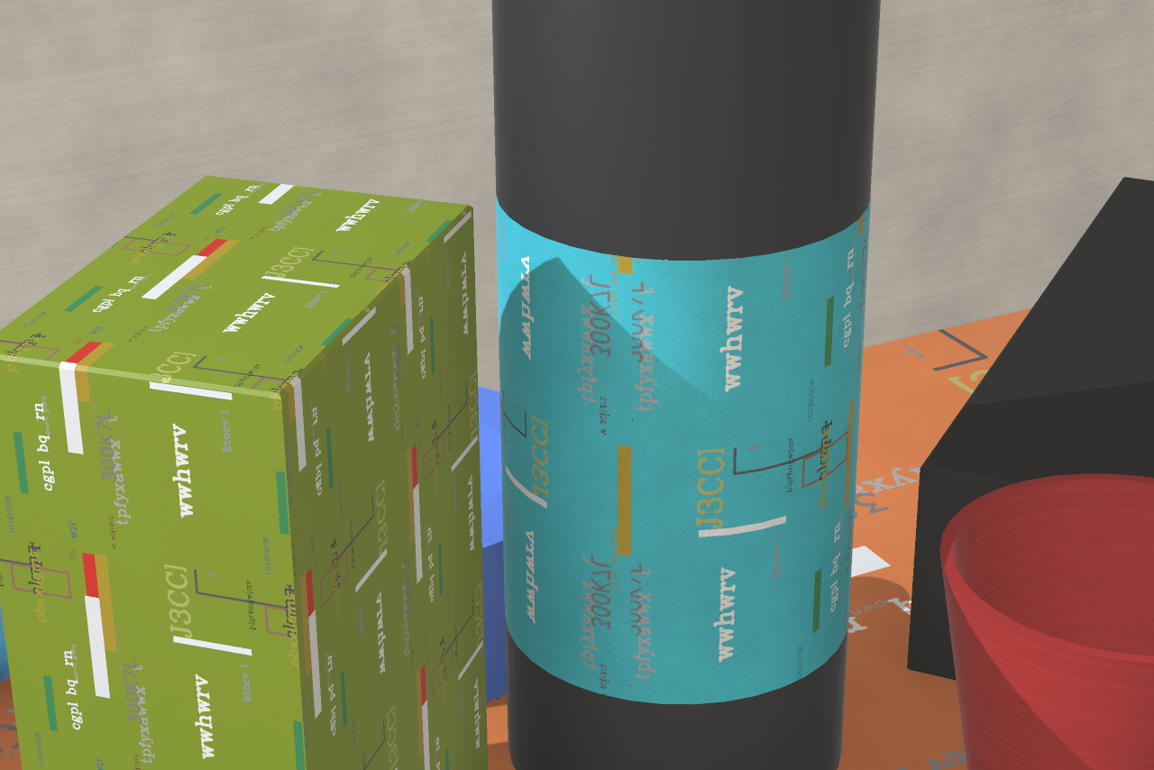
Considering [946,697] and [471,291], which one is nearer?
[471,291]

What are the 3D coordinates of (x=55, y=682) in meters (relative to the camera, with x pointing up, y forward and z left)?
(-0.060, 0.468, 0.105)

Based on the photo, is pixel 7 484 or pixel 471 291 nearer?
pixel 7 484

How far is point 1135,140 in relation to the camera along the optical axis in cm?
126.7

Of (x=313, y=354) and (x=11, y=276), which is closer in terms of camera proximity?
(x=313, y=354)

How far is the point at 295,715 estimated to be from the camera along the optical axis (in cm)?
45.2

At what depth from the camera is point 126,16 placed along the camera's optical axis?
0.970 meters

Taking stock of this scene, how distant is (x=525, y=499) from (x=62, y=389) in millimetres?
149

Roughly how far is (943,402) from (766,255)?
300 millimetres

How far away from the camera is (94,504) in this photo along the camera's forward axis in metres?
0.445

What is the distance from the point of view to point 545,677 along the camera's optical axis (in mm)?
571

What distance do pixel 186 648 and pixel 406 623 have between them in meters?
0.062

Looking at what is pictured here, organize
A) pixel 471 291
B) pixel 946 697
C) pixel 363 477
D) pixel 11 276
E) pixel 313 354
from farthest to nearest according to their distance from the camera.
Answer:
pixel 11 276 → pixel 946 697 → pixel 471 291 → pixel 363 477 → pixel 313 354

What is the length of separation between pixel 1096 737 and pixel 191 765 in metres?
0.200

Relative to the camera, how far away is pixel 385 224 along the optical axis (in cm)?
49.7

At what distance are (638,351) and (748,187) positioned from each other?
0.149ft

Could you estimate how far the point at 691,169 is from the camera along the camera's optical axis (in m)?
0.498

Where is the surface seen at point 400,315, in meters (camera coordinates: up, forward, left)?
(0.014, 0.474, 0.036)

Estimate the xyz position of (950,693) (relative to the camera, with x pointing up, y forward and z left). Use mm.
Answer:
(-84, 632, -102)

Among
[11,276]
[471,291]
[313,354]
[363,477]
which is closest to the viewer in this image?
[313,354]

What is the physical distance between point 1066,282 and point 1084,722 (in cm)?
23.9

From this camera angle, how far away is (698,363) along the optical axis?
0.517 meters

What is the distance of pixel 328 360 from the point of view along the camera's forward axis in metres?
0.441
